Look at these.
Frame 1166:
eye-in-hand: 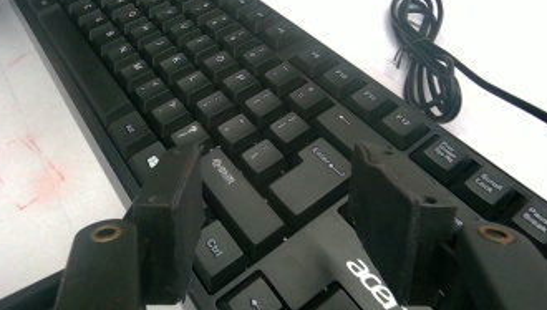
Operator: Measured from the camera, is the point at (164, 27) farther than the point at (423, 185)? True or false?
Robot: True.
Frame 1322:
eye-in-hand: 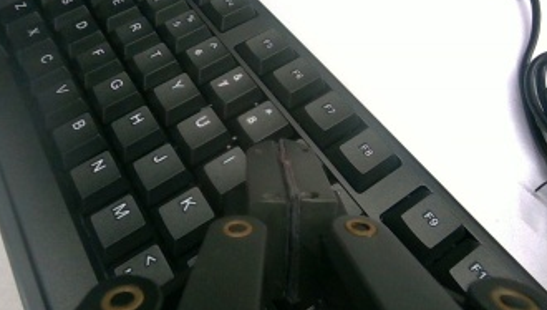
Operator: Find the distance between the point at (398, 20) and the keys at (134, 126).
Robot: Going straight from the point at (398, 20) to the keys at (134, 126) covers 13.8 centimeters.
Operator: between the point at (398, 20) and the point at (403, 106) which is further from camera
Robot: When the point at (398, 20) and the point at (403, 106) are compared by camera distance, the farther is the point at (398, 20).
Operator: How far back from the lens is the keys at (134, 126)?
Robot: The keys at (134, 126) sit 12.3 centimeters from the camera.
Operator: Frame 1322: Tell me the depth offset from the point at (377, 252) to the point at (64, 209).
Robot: The front-to-back separation from the point at (377, 252) back to the point at (64, 209) is 4.7 centimeters.
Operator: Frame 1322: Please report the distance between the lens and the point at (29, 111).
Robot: The distance from the camera to the point at (29, 111) is 12.7 centimeters.
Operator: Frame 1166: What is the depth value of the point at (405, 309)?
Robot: The distance between the camera and the point at (405, 309) comes out to 12.3 centimeters.
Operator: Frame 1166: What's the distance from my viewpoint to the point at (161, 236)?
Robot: The point at (161, 236) appears at a camera distance of 7.2 centimeters.
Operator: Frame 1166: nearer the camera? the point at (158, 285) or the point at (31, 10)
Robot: Checking the point at (158, 285) against the point at (31, 10), the one with less depth is the point at (158, 285).
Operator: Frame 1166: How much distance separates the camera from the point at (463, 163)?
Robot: The distance between the lens and the point at (463, 163) is 15.1 centimeters.
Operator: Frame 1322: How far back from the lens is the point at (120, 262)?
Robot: The picture puts the point at (120, 262) at a depth of 10.4 centimeters.
